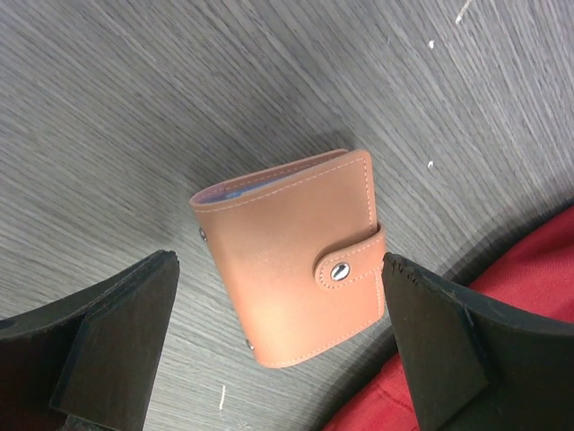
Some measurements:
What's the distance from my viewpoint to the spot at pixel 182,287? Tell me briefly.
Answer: Looks like 0.173 m.
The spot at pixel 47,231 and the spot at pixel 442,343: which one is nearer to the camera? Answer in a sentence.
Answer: I'd say the spot at pixel 442,343.
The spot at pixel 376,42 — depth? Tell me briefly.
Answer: About 0.140 m.
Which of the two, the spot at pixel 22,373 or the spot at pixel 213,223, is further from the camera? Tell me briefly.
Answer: The spot at pixel 213,223, I'd say.
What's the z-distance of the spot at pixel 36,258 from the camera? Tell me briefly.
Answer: Estimated at 0.147 m.
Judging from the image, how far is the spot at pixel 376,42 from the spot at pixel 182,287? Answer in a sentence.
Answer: My estimate is 0.140 m.
